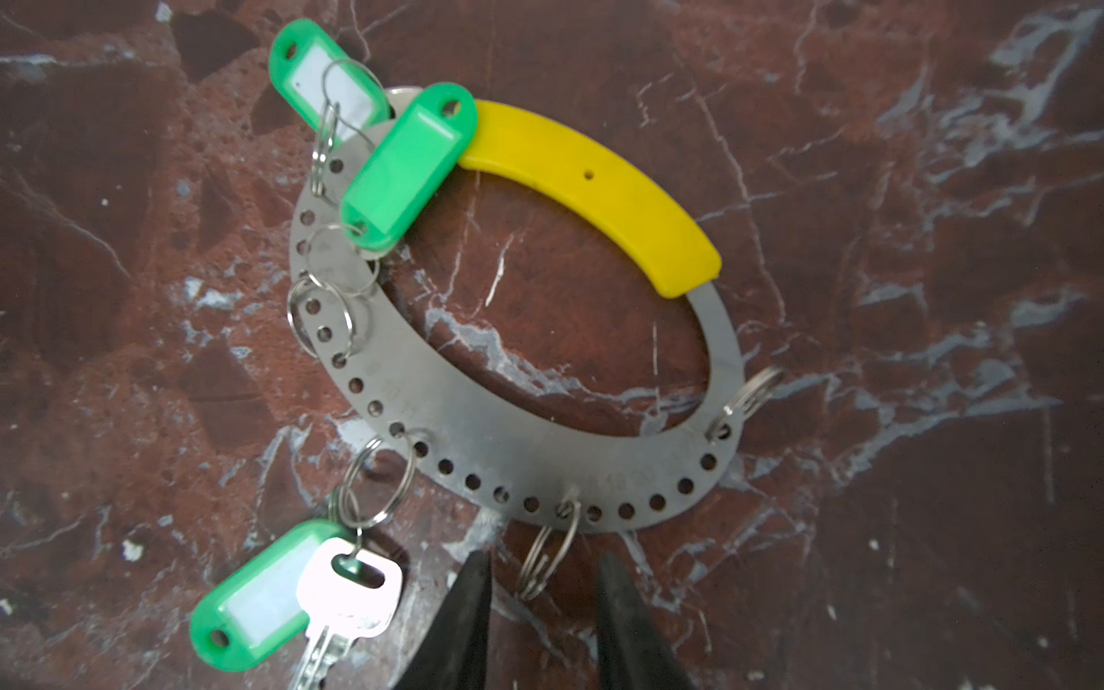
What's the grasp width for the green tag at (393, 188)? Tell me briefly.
20 mm wide.
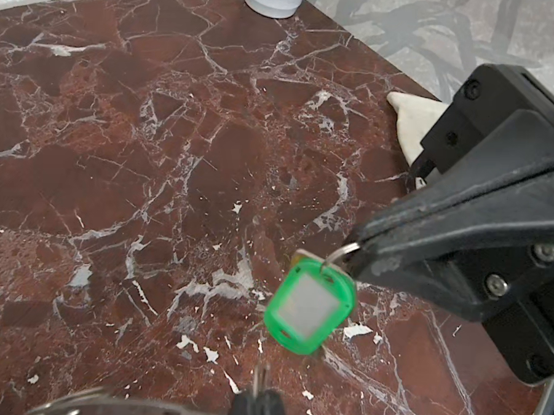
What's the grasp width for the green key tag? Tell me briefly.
21 mm wide.
